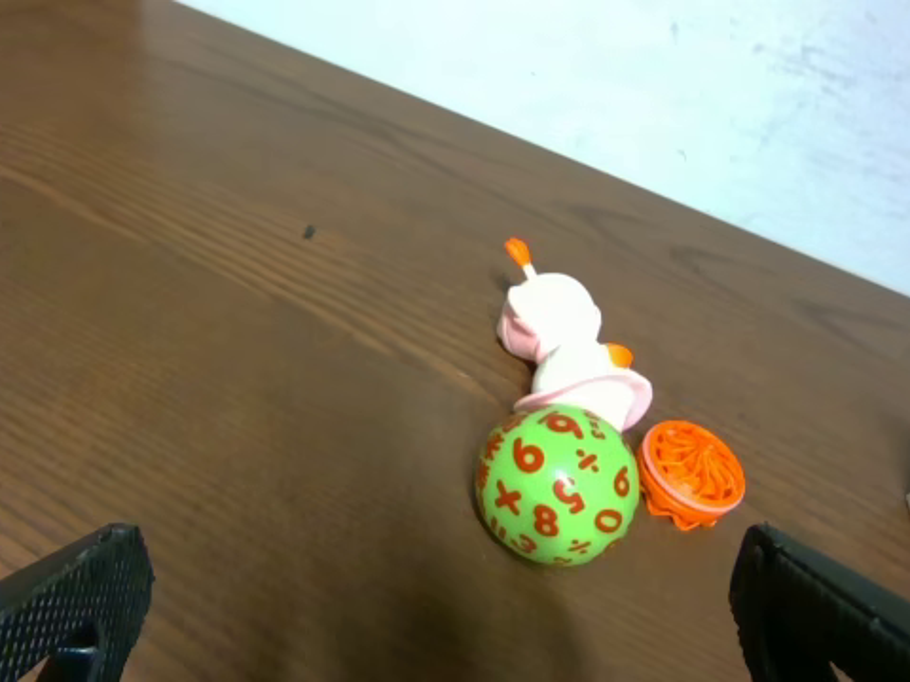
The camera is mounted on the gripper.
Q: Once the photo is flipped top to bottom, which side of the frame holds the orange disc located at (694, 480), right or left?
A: Right.
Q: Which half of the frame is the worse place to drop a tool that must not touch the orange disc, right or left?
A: Right.
